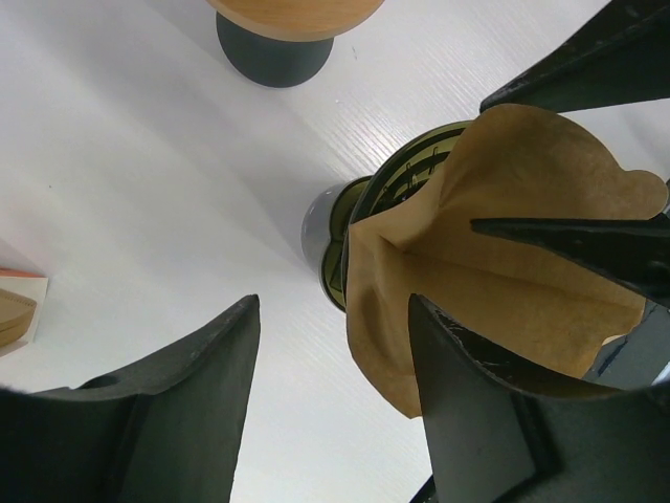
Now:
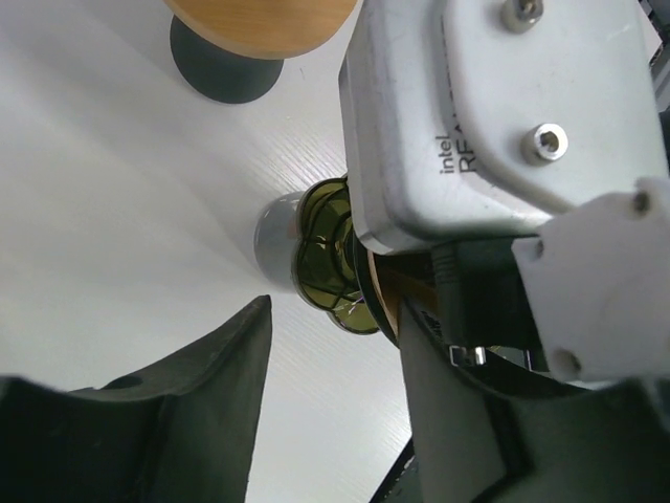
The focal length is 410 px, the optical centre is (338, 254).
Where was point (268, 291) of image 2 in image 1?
[311, 283]
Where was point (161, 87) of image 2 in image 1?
[210, 73]
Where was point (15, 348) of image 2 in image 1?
[74, 324]
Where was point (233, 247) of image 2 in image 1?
[277, 237]
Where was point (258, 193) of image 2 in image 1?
[306, 180]
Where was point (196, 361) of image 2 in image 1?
on the gripper
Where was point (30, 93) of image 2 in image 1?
[89, 83]
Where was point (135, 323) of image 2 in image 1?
[180, 307]
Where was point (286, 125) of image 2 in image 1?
[336, 110]
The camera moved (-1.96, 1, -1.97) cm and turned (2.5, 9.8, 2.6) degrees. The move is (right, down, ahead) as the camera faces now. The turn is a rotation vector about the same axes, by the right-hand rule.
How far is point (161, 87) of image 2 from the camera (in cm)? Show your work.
Same point in image 1: (210, 73)
Lens distortion: small
Corrected for the turn = (210, 73) rotated by (-2.5, -9.8, -2.6) degrees = (123, 90)
Parallax in x = 123 - 161 = -38 px
Pixels from centre = 123 - 338 = -215 px
Depth = (focal length * move right - pixels from centre * move ahead) / parallax = (410 * (-1.96) - (-215) * (-1.97)) / (-38) = (-803.6 - 423.55) / (-38) = -1227.15 / (-38) = 32.3 cm
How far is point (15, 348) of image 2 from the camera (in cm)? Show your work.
Same point in image 1: (74, 324)
Lens distortion: small
Corrected for the turn = (74, 324) rotated by (-2.5, -9.8, -2.6) degrees = (-38, 369)
Parallax in x = -38 - 15 = -53 px
Pixels from centre = -38 - 338 = -376 px
Depth = (focal length * move right - pixels from centre * move ahead) / parallax = (410 * (-1.96) - (-376) * (-1.97)) / (-53) = (-803.6 - 740.72) / (-53) = -1544.32 / (-53) = 29.1 cm
